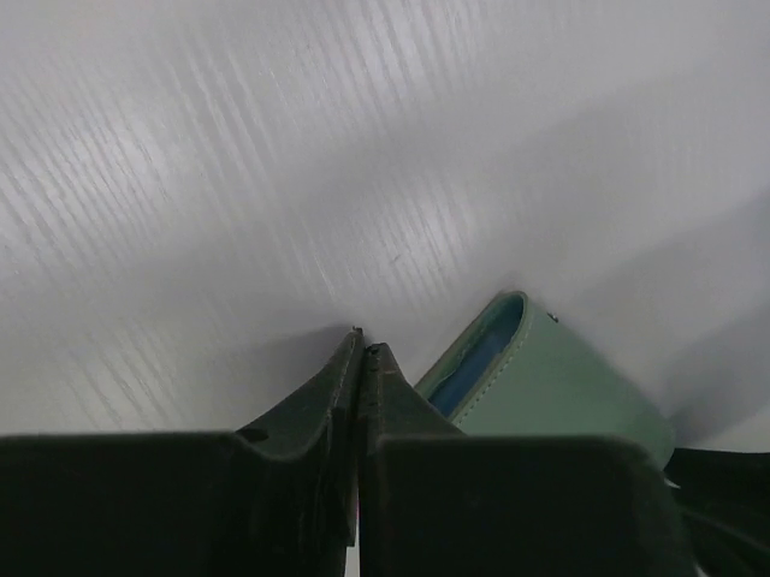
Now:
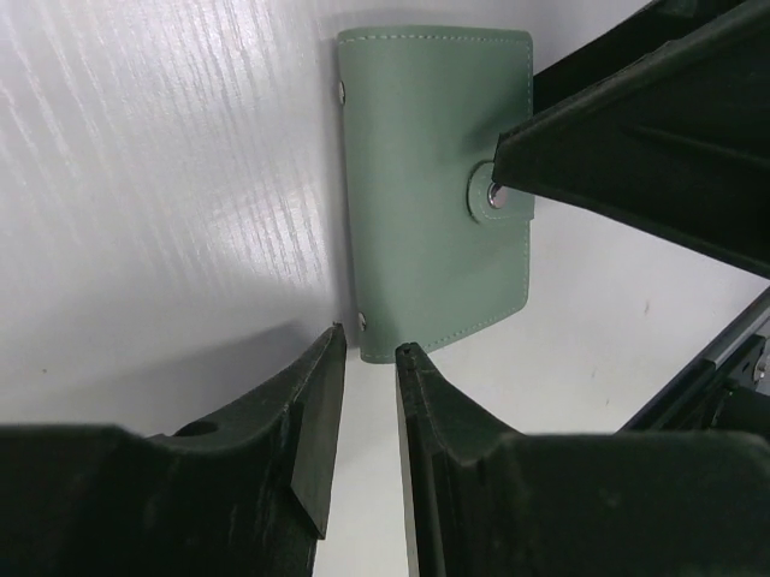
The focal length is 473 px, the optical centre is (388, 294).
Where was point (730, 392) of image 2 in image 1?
out of view
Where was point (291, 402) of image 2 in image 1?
on the gripper
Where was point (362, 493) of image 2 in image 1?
out of view
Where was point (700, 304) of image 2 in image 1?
out of view
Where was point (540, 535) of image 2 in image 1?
on the gripper
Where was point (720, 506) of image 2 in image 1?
on the gripper
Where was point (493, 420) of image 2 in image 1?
on the gripper
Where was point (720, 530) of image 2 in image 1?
on the gripper
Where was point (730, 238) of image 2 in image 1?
moved
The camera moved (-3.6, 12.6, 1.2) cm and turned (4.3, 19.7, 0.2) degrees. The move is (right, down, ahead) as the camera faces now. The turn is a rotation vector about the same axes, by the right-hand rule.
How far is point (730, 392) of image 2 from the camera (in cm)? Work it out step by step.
Match in image 1: out of view, so can't triangulate
Estimated depth ≈ 42.2 cm
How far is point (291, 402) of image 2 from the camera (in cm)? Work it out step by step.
Match in image 1: it moves with the camera, so can't triangulate
Estimated depth ≈ 9.3 cm
